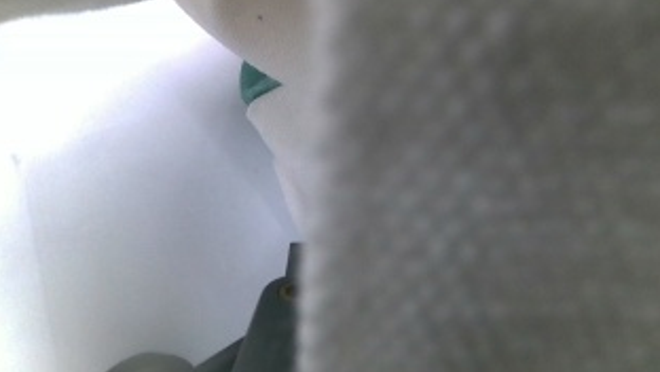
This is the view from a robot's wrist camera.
**Question:** Estimate the camera's range to pixel [62, 332].
Options: 0.033 m | 0.116 m | 0.062 m
**Answer:** 0.116 m

**Question:** Which has more distance from the camera: pixel [45, 96] or pixel [265, 193]?
Options: pixel [45, 96] | pixel [265, 193]
**Answer:** pixel [45, 96]

**Question:** Estimate depth: pixel [53, 22].
Options: 0.040 m | 0.178 m | 0.084 m | 0.376 m
**Answer:** 0.178 m

**Question:** How long would a straight line from pixel [62, 332] to pixel [51, 351] be in m?
**Answer:** 0.005 m.

**Question:** I'd like the distance from the camera to pixel [51, 351].
Options: 0.067 m | 0.023 m | 0.039 m | 0.114 m
**Answer:** 0.114 m

**Question:** Tell me the distance between pixel [265, 193] and pixel [53, 22].
Options: 0.078 m | 0.123 m
**Answer:** 0.123 m

